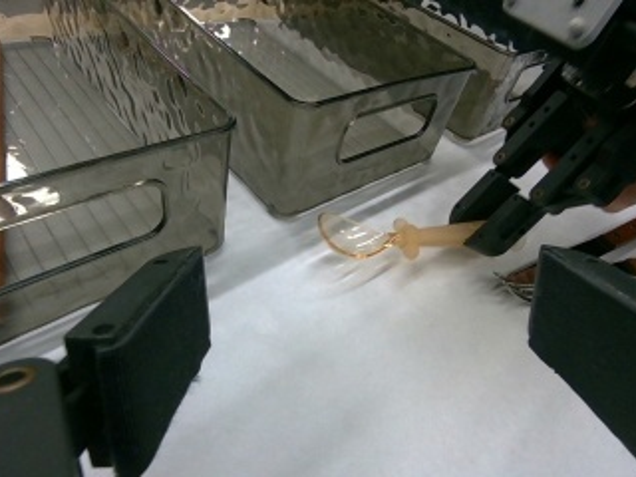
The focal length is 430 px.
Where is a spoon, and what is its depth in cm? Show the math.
Location: (352, 237)
Edges: (320, 234), (464, 242)
Span in the image = sqrt((464 - 320)**2 + (242 - 234)**2) = 144 px
Real span ~ 8.3 cm
Depth = focal length * real span / span in the image = 430 * 8.3 / 144 = 24.8 cm
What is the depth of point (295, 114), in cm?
20.2
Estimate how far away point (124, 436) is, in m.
0.07
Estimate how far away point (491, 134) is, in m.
0.39
